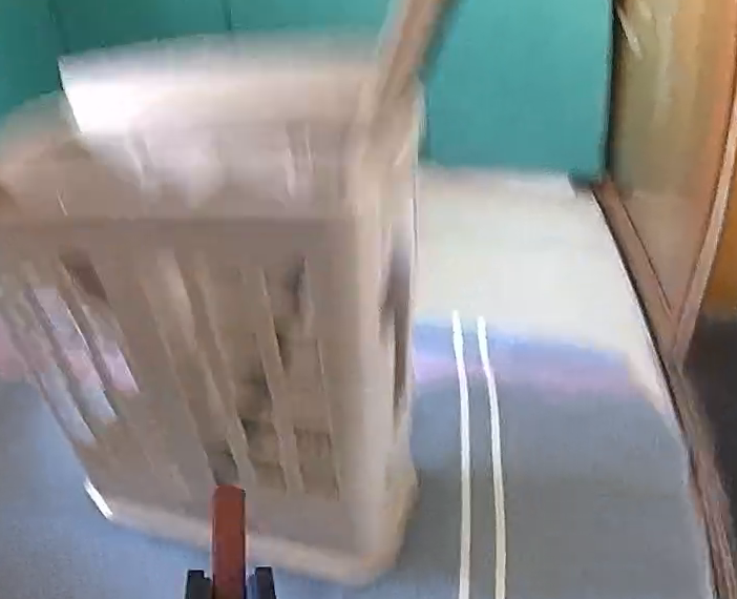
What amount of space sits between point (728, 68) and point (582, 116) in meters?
0.651

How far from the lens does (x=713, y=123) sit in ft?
2.747

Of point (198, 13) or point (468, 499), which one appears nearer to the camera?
point (468, 499)

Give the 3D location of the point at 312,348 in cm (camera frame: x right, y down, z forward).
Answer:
(-1.5, 1.3, 17.3)

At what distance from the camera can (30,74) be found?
1233 mm

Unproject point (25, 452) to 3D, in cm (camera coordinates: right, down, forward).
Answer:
(-16.2, 6.9, 27.0)

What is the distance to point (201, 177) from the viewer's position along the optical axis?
152 millimetres

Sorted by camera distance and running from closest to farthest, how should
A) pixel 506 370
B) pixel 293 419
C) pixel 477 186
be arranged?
pixel 293 419 → pixel 506 370 → pixel 477 186

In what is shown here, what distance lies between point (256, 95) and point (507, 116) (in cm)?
132.6

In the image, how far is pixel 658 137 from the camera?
43.48 inches

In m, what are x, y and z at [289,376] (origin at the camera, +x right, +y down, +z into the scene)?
(-0.022, 0.022, 0.182)

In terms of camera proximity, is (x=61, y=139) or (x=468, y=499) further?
(x=468, y=499)

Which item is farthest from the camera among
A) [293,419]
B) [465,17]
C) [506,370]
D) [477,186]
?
[477,186]

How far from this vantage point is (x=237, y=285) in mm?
167

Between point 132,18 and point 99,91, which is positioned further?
point 132,18

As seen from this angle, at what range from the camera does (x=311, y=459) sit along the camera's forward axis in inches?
7.90

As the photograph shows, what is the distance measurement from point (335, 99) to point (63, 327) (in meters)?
0.114

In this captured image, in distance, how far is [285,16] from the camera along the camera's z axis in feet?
4.376

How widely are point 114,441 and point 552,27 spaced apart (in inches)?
53.40

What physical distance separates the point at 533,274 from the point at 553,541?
1.032 m

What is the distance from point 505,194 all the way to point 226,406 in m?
1.384

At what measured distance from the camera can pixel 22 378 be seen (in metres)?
0.305

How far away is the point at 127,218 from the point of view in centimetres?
16.1
